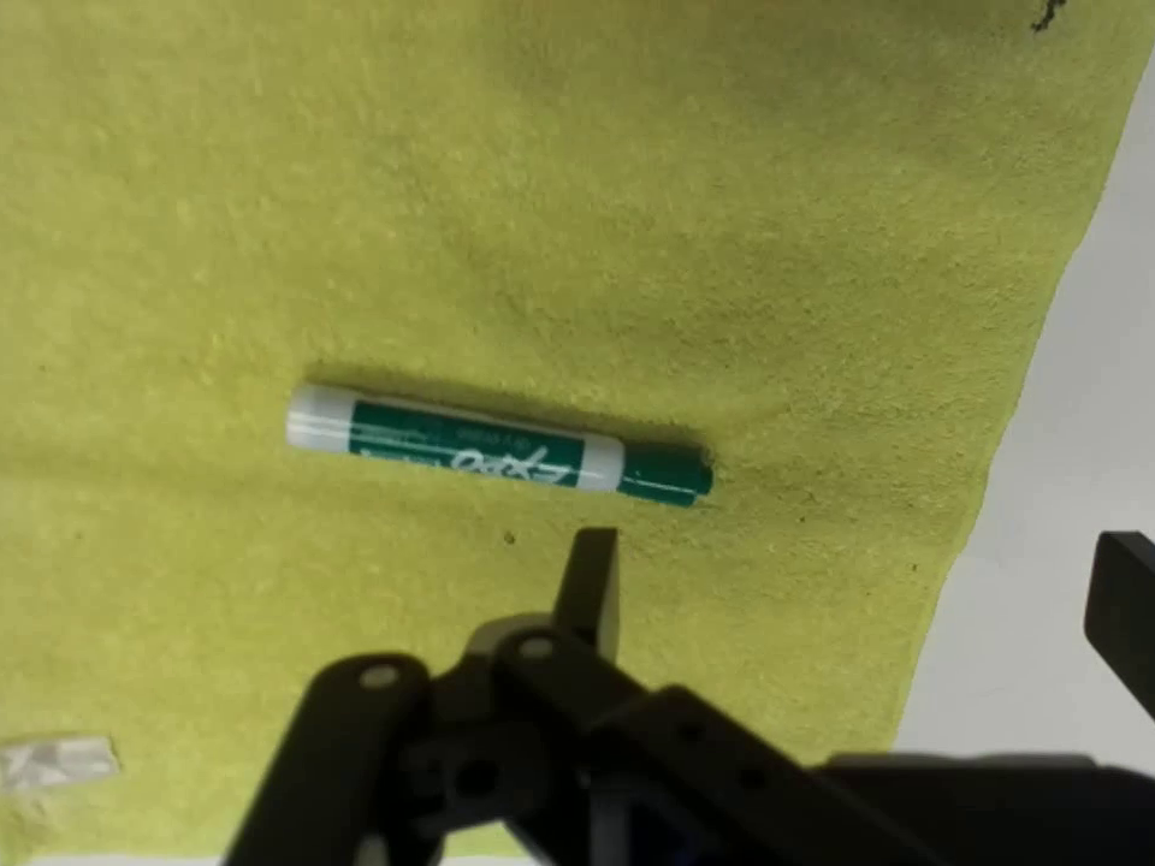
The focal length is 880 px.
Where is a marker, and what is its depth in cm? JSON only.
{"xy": [347, 422], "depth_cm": 24.5}
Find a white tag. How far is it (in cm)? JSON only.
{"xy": [75, 759], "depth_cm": 29.6}
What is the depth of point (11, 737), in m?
0.29
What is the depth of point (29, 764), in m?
0.29
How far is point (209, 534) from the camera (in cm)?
26.8
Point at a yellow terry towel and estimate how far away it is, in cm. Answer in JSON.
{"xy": [694, 220], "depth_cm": 24.5}
